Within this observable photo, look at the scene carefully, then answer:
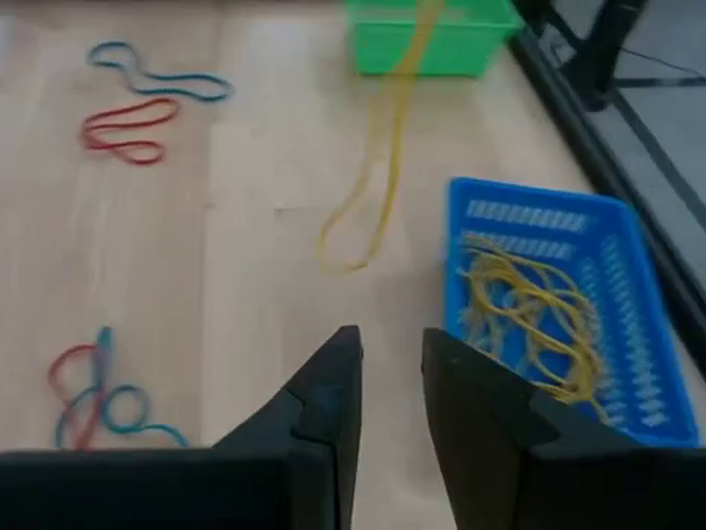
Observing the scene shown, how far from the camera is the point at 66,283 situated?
0.962 feet

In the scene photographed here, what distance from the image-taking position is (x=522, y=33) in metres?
0.484

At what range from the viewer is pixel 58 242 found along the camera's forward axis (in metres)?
0.311

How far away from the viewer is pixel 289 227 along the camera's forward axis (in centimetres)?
33.5

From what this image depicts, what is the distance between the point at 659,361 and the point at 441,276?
0.433ft

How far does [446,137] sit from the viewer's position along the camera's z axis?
16.01 inches

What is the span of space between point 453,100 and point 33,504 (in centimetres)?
45.2

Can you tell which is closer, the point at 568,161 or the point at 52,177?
the point at 52,177

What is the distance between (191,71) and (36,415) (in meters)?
0.317

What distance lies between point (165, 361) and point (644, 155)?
6.411 ft

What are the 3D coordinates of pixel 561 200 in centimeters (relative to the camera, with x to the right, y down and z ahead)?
(12.9, -4.0, 29.8)

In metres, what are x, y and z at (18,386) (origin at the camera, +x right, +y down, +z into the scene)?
(-0.182, 0.066, 0.254)

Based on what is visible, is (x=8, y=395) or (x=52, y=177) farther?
(x=52, y=177)

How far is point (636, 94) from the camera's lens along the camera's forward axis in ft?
6.551

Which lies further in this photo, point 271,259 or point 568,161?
point 568,161

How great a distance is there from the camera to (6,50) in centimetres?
42.7

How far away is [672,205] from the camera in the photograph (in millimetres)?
1616
